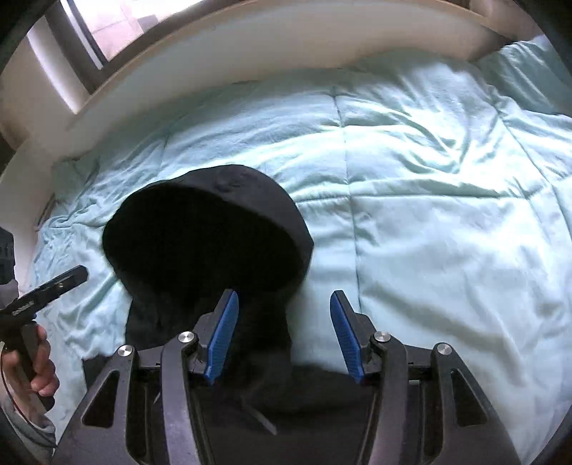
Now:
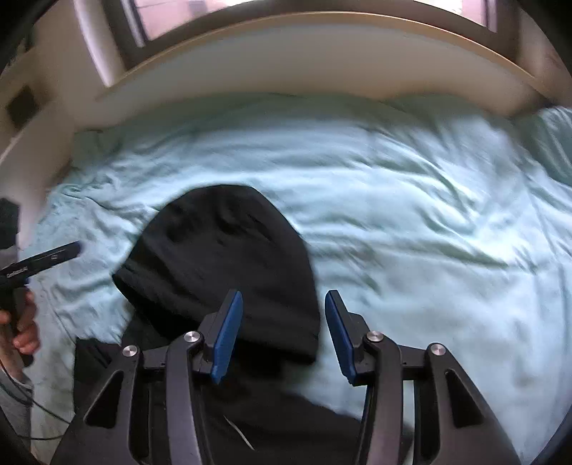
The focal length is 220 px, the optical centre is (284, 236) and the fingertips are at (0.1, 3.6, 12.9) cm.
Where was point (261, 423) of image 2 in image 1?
[278, 403]
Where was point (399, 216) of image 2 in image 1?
[378, 165]
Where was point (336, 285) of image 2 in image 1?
[327, 242]
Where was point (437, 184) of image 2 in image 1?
[410, 130]
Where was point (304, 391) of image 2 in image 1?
[317, 356]
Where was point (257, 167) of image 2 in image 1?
[230, 151]
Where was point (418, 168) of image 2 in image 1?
[388, 119]
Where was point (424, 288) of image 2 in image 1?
[417, 227]
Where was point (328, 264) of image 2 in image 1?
[314, 223]
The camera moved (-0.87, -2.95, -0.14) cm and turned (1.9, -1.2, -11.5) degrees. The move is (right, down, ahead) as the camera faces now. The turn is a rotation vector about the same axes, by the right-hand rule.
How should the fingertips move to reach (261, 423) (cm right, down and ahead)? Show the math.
In image 1: (278, 403)
Lens distortion: too large to triangulate
Estimated depth ≈ 15.7 cm
Right of the camera ≈ -2.2 cm
Down from the camera ≈ 18.3 cm
Offset = (right, down, depth) - fingertips = (-2.2, 18.3, 15.7) - (0.1, 3.6, 12.9) = (-2.3, 14.7, 2.8) cm
If I closed now, would that point be between the fingertips? no
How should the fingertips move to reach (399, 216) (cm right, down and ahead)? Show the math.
In image 1: (378, 165)
Lens distortion: too large to triangulate
Estimated depth ≈ 24.2 cm
Right of the camera ≈ 14.2 cm
Down from the camera ≈ -2.4 cm
Offset = (right, down, depth) - fingertips = (14.2, -2.4, 24.2) - (0.1, 3.6, 12.9) = (14.1, -6.0, 11.3) cm
If I closed now, would that point be between the fingertips? no
